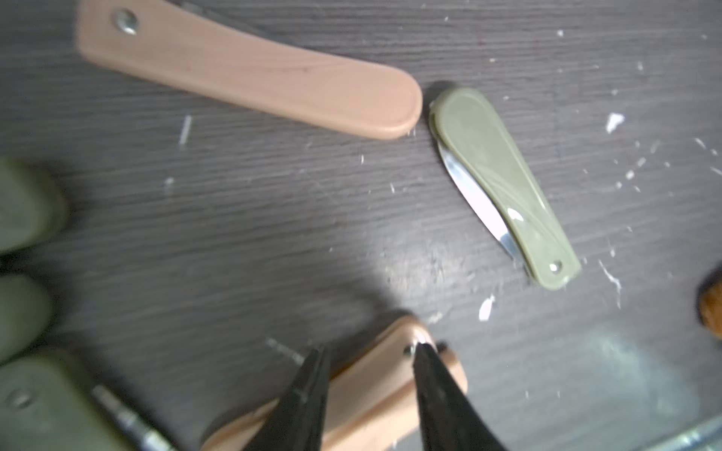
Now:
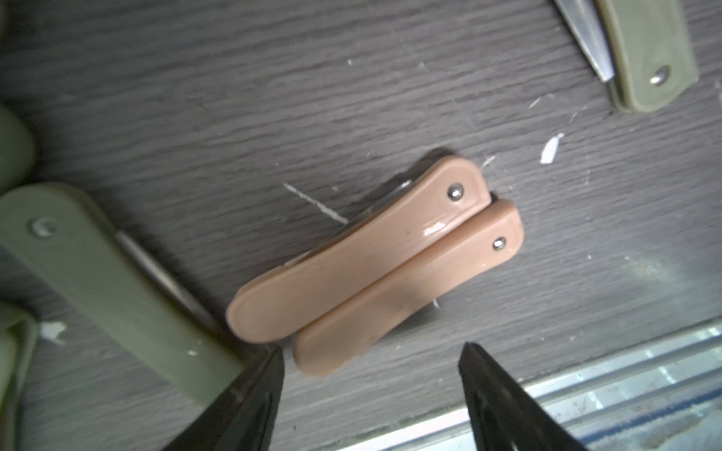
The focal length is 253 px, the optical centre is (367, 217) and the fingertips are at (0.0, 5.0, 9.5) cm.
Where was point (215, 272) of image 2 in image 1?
[188, 417]
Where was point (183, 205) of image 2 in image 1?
[171, 358]
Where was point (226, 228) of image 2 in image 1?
[206, 378]
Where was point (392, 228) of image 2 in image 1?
[357, 380]
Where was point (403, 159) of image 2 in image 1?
[369, 318]
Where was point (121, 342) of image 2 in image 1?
out of view
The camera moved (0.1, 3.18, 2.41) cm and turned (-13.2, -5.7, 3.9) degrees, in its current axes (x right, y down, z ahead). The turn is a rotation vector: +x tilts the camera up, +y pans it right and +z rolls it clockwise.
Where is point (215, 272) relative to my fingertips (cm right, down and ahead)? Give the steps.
Same point in image 1: (188, 417)
Lens distortion: small, but non-square pixels can throw off triangulation
Depth ≈ 8.7 cm
Right of the camera = (x − centre x) × depth / focal length = (215 − 367) × 8.7 / 253 = -5.2 cm
Down from the camera = (y − centre y) × depth / focal length = (272 − 217) × 8.7 / 253 = 1.9 cm
From the fingertips = (right, down, depth) − fingertips = (-5.2, 1.9, 8.7) − (0.0, 5.0, 9.5) = (-5.2, -3.1, -0.8) cm
Would the fingertips close on that exact spot? no
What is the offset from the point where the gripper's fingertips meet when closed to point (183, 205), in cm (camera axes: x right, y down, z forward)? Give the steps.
Same point in image 1: (171, 358)
Lens distortion: small, but non-square pixels can throw off triangulation
Depth ≈ 7.8 cm
Right of the camera = (x − centre x) × depth / focal length = (183 − 367) × 7.8 / 253 = -5.7 cm
Down from the camera = (y − centre y) × depth / focal length = (205 − 217) × 7.8 / 253 = -0.4 cm
From the fingertips = (right, down, depth) − fingertips = (-5.7, -0.4, 7.8) − (0.0, 5.0, 9.5) = (-5.7, -5.4, -1.7) cm
Would the fingertips close on that exact spot? no
